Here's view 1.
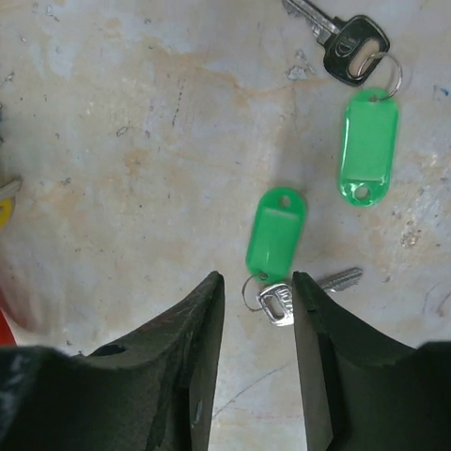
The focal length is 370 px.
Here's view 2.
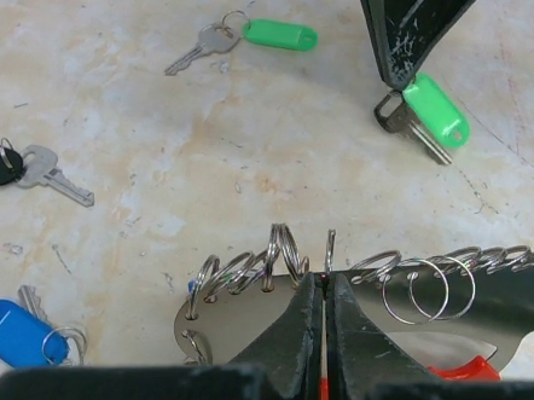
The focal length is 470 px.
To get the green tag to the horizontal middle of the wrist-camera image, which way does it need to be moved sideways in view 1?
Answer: Left
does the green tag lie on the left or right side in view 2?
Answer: Right
